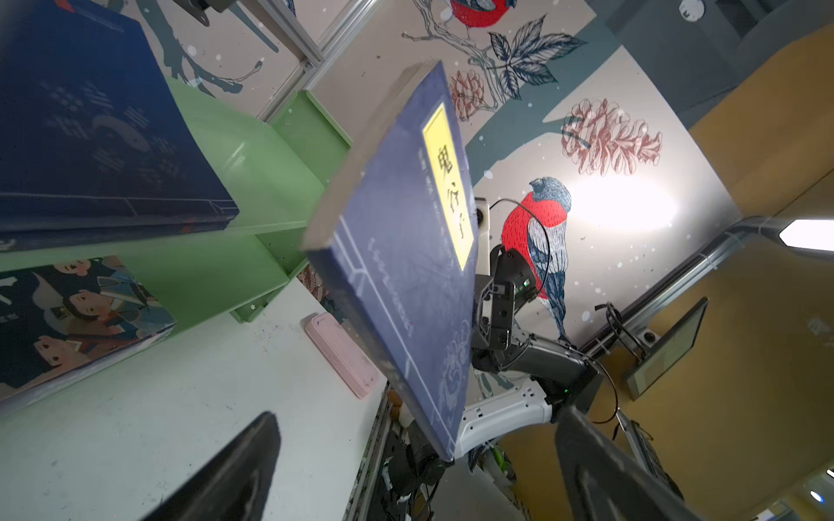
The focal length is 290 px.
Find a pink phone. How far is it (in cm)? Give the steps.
Position in the image: (344, 357)
Opposite edges: (311, 314), (372, 389)
Apparent size = sqrt((372 - 311)**2 + (389 - 314)**2) = 97 px
True size ~ 21.0 cm
Depth = focal length * true size / apparent size = 290 * 21.0 / 97 = 62.8 cm
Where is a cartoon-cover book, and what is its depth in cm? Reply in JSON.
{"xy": [68, 315], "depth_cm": 21.0}
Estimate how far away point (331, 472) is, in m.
0.474
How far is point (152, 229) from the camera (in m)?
0.148
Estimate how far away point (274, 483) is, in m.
0.395
